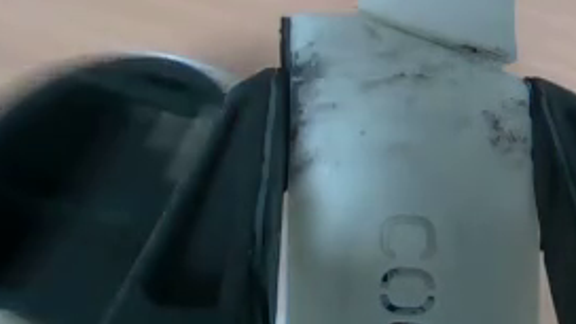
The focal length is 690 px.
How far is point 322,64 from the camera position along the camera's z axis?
126 mm

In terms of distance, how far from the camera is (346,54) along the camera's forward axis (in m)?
0.126

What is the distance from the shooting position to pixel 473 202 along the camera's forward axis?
120 millimetres

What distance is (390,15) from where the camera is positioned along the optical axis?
12.6 cm

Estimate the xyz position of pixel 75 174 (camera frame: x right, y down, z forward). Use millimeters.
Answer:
(-95, 5, 325)

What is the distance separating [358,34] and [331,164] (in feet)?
0.082

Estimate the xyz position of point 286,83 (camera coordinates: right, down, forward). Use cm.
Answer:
(0.0, -1.5, 12.9)

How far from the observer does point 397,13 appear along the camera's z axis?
0.413 ft

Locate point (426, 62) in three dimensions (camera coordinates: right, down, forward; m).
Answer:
(0.026, -0.018, 0.124)

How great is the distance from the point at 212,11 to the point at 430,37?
22.63 inches

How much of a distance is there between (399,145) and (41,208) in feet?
0.773

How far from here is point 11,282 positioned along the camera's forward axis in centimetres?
30.2

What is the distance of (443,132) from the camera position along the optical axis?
122 mm

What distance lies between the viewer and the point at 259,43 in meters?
0.640

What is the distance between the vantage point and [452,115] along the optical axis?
0.123 metres
